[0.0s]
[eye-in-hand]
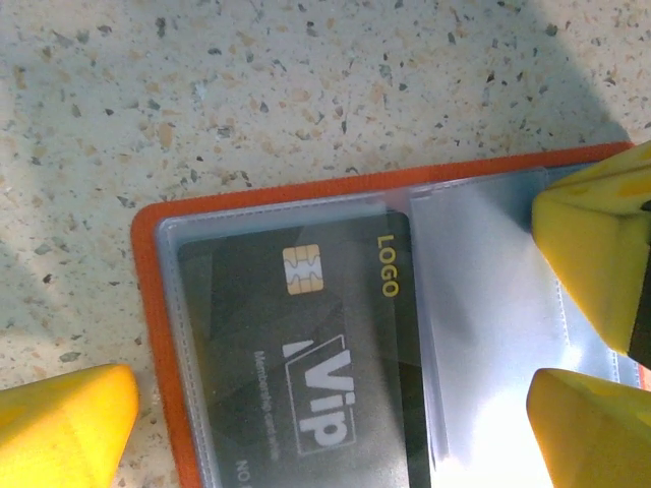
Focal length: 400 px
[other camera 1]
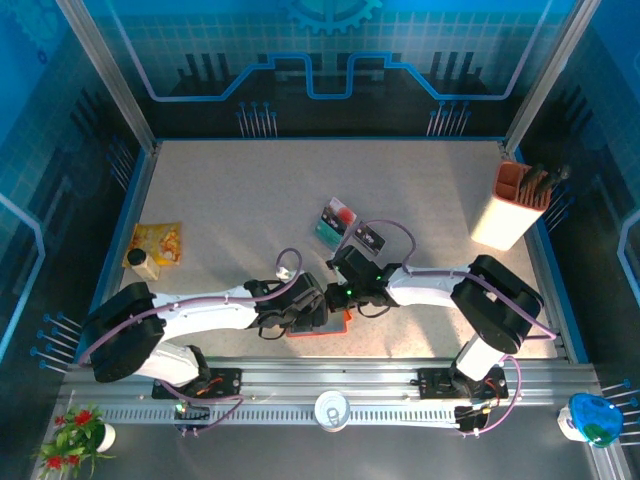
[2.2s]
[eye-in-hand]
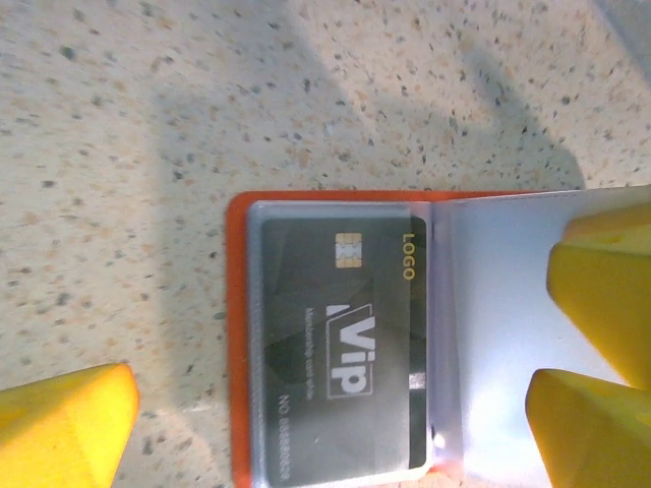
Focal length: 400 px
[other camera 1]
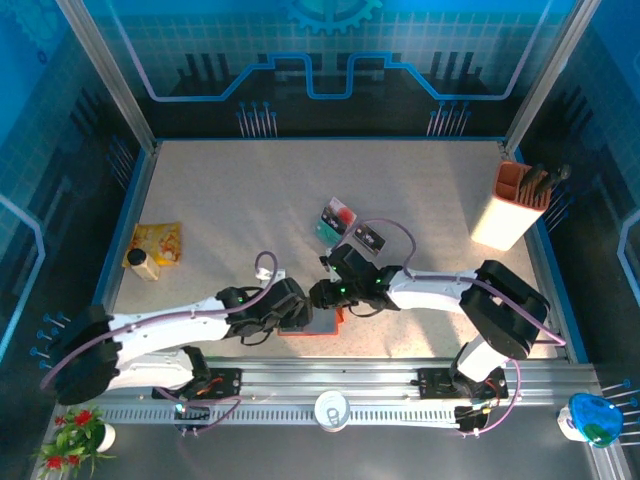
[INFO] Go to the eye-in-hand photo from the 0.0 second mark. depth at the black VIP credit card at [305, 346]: 0.10 meters
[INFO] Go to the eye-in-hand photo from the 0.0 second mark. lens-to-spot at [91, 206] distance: 0.09 meters
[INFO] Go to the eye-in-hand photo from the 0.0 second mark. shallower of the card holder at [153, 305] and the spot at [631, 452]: The spot at [631, 452]
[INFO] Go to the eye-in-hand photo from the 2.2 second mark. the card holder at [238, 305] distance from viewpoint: 0.13 meters
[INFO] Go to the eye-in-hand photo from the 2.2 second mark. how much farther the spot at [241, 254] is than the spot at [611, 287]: 0.05 meters
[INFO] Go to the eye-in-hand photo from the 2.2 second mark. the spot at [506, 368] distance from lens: 0.13 meters
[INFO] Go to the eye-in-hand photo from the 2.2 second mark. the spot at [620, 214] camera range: 0.11 meters
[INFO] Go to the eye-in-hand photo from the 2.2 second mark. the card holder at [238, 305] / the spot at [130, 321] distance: 0.03 meters
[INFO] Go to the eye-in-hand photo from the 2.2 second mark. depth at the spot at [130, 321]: 0.12 meters
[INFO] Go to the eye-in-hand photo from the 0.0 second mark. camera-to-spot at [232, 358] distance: 0.10 meters
